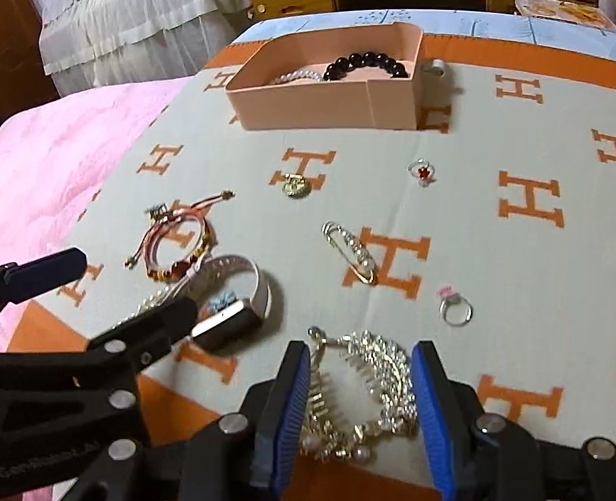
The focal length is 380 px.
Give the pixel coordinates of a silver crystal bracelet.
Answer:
[365,396]

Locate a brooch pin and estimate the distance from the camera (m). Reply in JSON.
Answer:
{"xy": [353, 254], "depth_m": 0.234}

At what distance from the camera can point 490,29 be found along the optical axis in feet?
1.26

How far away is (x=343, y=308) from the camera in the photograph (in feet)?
0.70

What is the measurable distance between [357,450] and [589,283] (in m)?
0.16

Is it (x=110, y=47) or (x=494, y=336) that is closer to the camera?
(x=494, y=336)

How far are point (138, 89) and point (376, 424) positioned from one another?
991 millimetres

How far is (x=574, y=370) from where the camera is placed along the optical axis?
152mm

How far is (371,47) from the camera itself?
0.36 m

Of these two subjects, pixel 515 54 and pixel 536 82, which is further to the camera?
pixel 515 54

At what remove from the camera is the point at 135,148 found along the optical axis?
0.40 meters

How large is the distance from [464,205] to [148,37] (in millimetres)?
1635

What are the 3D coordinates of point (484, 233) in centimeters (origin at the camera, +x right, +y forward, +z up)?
(10.9, 21.6, 1.1)

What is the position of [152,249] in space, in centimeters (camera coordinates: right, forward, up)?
(-12.6, 28.7, 0.1)

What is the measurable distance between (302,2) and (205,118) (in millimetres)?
1016

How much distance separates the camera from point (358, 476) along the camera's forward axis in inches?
6.20

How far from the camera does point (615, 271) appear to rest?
0.17m

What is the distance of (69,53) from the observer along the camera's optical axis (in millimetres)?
1581

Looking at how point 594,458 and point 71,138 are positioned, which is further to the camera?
point 71,138
